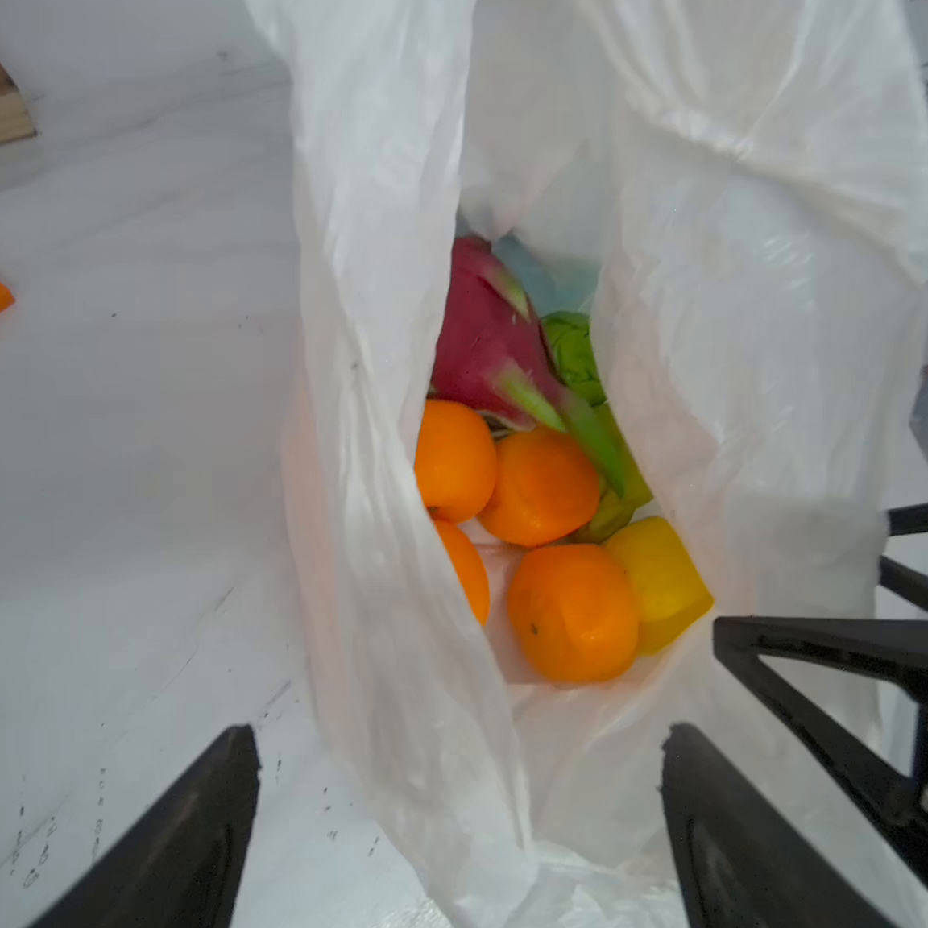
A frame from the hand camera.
Prompt: Will moving the gripper forward by 4.4 inches undershoot the dragon fruit @ (494, 372) at the fingertips? Return a boolean.
Response: true

Prompt: Is the end effector offset to the left relative to the dragon fruit @ (494, 372)? Return a boolean.
Response: true

